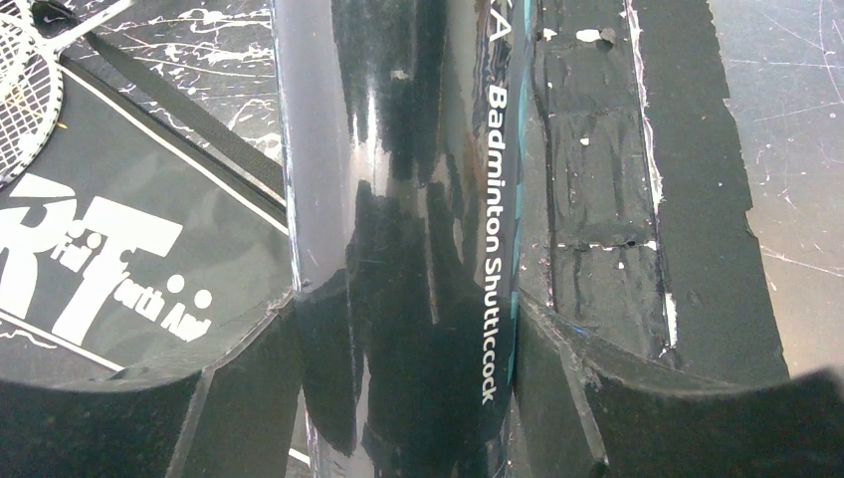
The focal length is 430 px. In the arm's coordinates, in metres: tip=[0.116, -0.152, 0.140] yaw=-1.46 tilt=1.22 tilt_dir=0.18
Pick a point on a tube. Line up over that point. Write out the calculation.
Tube: pixel (398, 199)
Where the gripper would land: (407, 294)
Gap right in the picture ≈ 0.009 m, ignoring height (the point only appears left of the landing spot because of the viewpoint)
Gap up in the picture ≈ 0.007 m
Picture right, in the arm's axes = (cos(yaw), sin(yaw)) = (cos(-1.46), sin(-1.46)) = (0.111, -0.994)
Picture up, in the arm's axes = (-sin(yaw), cos(yaw)) = (0.994, 0.111)
Move = gap right × picture right + gap up × picture up = 0.009 × (0.111, -0.994) + 0.007 × (0.994, 0.111) = (0.008, -0.008) m
Target = tip + move = (0.116, -0.152) + (0.008, -0.008) = (0.124, -0.160) m
Length of the move = √(0.008² + (-0.008)²) = 0.011 m
Lined up to begin with (within 0.02 m)? 0.011 < 0.02, so yes
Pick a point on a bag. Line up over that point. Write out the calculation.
Bag: pixel (149, 199)
Where the gripper would land: (407, 294)
Gap right in the picture ≈ -0.223 m
Gap up in the picture ≈ 0.104 m
Picture right, in the arm's axes = (cos(yaw), sin(yaw)) = (cos(-1.46), sin(-1.46)) = (0.111, -0.994)
Picture up, in the arm's axes = (-sin(yaw), cos(yaw)) = (0.994, 0.111)
Move = gap right × picture right + gap up × picture up = -0.223 × (0.111, -0.994) + 0.104 × (0.994, 0.111) = (0.079, 0.233) m
Target = tip + move = (0.116, -0.152) + (0.079, 0.233) = (0.195, 0.081) m
Length of the move = √(0.079² + 0.233²) = 0.246 m
Lined up to begin with (within 0.02 m)? 0.246 ≥ 0.02, so no
